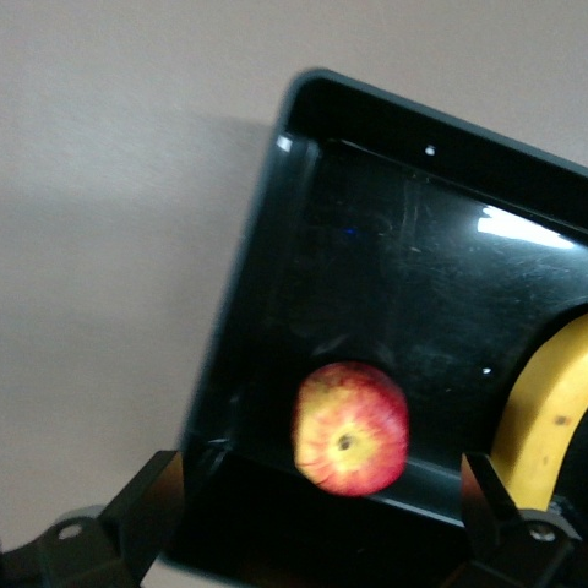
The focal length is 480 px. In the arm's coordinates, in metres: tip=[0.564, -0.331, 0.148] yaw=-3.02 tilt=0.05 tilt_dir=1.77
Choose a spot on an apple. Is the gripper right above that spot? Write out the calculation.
Apple: pixel (350, 426)
Where the gripper would land: (332, 389)
Gap right in the picture ≈ 0.010 m
Gap up in the picture ≈ -0.018 m
Picture right, in the arm's axes = (cos(yaw), sin(yaw)) = (cos(-3.02), sin(-3.02)) = (-0.993, -0.121)
Picture up, in the arm's axes = (-sin(yaw), cos(yaw)) = (0.121, -0.993)
Move = gap right · picture right + gap up · picture up = 0.010 · (-0.993, -0.121) + (-0.018) · (0.121, -0.993) = (-0.012, 0.017) m
Target = tip + move = (0.564, -0.331) + (-0.012, 0.017) = (0.552, -0.314) m
Length of the move = √((-0.012)² + 0.017²) = 0.021 m
Lined up (within 0.02 m)? 0.021 ≥ 0.02, so no
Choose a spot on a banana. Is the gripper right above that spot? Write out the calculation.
Banana: pixel (569, 391)
Where the gripper would land: (332, 389)
Gap right in the picture ≈ 0.137 m
Gap up in the picture ≈ -0.009 m
Picture right, in the arm's axes = (cos(yaw), sin(yaw)) = (cos(-3.02), sin(-3.02)) = (-0.993, -0.121)
Picture up, in the arm's axes = (-sin(yaw), cos(yaw)) = (0.121, -0.993)
Move = gap right · picture right + gap up · picture up = 0.137 · (-0.993, -0.121) + (-0.009) · (0.121, -0.993) = (-0.137, -0.008) m
Target = tip + move = (0.564, -0.331) + (-0.137, -0.008) = (0.427, -0.339) m
Length of the move = √((-0.137)² + (-0.008)²) = 0.137 m
Lined up (within 0.02 m)? 0.137 ≥ 0.02, so no
